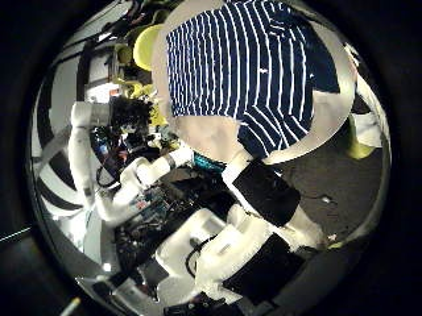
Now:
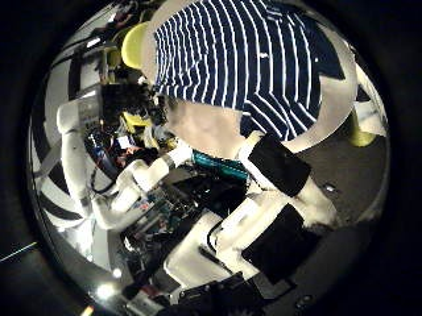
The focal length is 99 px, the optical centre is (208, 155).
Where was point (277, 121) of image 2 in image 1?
[271, 132]
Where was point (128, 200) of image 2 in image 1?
[129, 194]
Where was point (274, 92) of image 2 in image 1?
[271, 105]
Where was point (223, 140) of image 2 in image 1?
[222, 146]
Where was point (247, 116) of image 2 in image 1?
[244, 126]
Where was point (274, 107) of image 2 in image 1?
[270, 118]
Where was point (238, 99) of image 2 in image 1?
[238, 109]
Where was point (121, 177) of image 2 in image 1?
[125, 172]
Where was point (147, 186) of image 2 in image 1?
[148, 182]
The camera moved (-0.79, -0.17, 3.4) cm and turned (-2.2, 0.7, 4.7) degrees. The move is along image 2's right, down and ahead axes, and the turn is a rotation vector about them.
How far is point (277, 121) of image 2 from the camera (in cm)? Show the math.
In image 1: (271, 132)
Lens distortion: too large to triangulate
Estimated depth ≈ 19.2 cm
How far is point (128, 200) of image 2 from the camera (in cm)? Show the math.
In image 1: (129, 194)
Lens distortion: too large to triangulate
Estimated depth ≈ 32.7 cm
